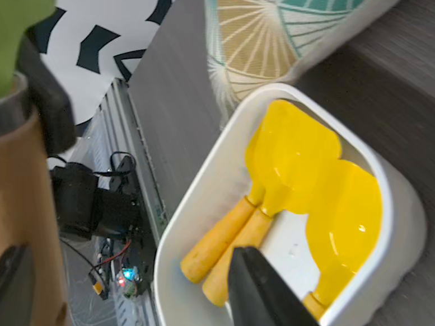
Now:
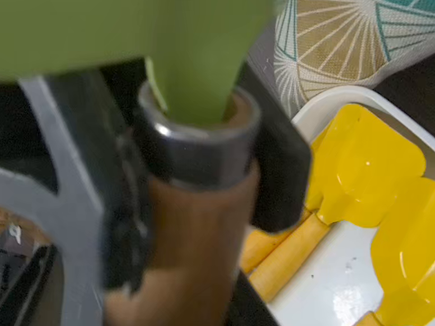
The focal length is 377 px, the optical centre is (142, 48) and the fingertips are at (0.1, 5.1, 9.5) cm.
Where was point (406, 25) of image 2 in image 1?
[305, 24]
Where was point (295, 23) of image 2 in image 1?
[220, 32]
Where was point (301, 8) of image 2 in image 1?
[222, 17]
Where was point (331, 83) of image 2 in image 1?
[257, 83]
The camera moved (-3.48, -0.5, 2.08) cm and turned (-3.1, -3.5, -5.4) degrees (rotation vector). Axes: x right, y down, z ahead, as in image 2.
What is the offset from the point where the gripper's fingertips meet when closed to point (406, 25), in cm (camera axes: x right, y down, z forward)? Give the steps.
In image 1: (305, 24)
Lens distortion: small
Without the rotation = (305, 24) rotated by (3.1, 3.5, 5.4) degrees = (336, 20)
Disparity in x = 336 − 406 = -70 px
Pixels from centre = 336 − 142 = 194 px
Depth = (focal length × move right − pixels from centre × move ahead) ÷ disparity = (377 × (-3.48) − 194 × 2.08) ÷ (-70) = (-1311.96 − 403.52) ÷ (-70) = -1715.48 ÷ (-70) = 24.5 cm
Right of the camera = (x − centre x) × depth ÷ focal length = (406 − 142) × 24.5 ÷ 377 = 17.2 cm
Down from the camera = (y − centre y) × depth ÷ focal length = (25 − 48) × 24.5 ÷ 377 = -1.5 cm
Offset = (right, down, depth) − fingertips = (17.2, -1.5, 24.5) − (0.1, 5.1, 9.5) = (17.1, -6.6, 15.0) cm
Between the fingers? no
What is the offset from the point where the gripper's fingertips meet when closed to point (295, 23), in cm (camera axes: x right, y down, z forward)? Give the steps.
In image 1: (220, 32)
Lens distortion: small
Without the rotation = (220, 32) rotated by (3.1, 3.5, 5.4) degrees = (247, 20)
Disparity in x = 247 − 295 = -48 px
Pixels from centre = 247 − 142 = 105 px
Depth = (focal length × move right − pixels from centre × move ahead) ÷ disparity = (377 × (-3.48) − 105 × 2.08) ÷ (-48) = (-1311.96 − 218.4) ÷ (-48) = -1530.36 ÷ (-48) = 31.9 cm
Right of the camera ≈ 13.0 cm
Down from the camera ≈ -1.9 cm
Offset = (right, down, depth) − fingertips = (13.0, -1.9, 31.9) − (0.1, 5.1, 9.5) = (12.9, -7.0, 22.4) cm
Between the fingers? no
